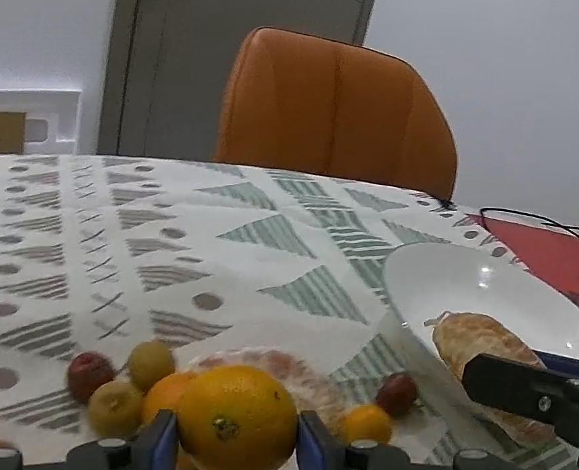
how much further is the spot at pixel x=499, y=8 than the spot at pixel x=171, y=327 from the cam
I need it in mm. 894 millimetres.
I need the depth offset of the spot at pixel x=507, y=92 relative to the spot at pixel x=544, y=419, please. I need it in mm. 1028 millimetres.
From where the camera stands, is the spot at pixel x=269, y=401 or the spot at pixel x=433, y=17 closer? The spot at pixel x=269, y=401.
Report the depth value at the spot at pixel x=375, y=213. I need it in mm. 527 millimetres.
Work out how far the spot at pixel x=544, y=419 is from the spot at pixel x=171, y=327. I need it in mm. 209 millimetres.
Find the real distance, not the image one, between the spot at pixel x=499, y=8 and the spot at pixel x=375, y=213. I need it in mm. 1009 millimetres.
